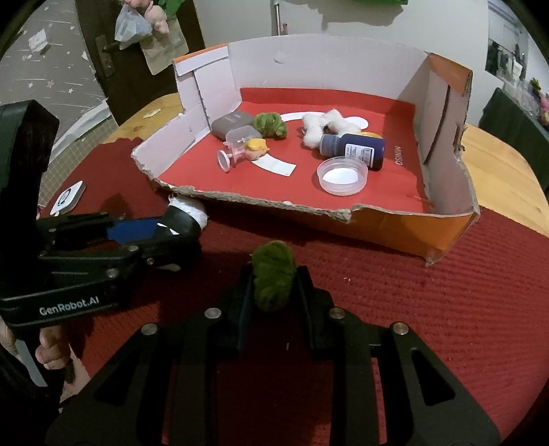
I want the depth gap: how far behind the open box at pixel <442, 205> is the spot at <240, 122>, in cm? 10.0 cm.
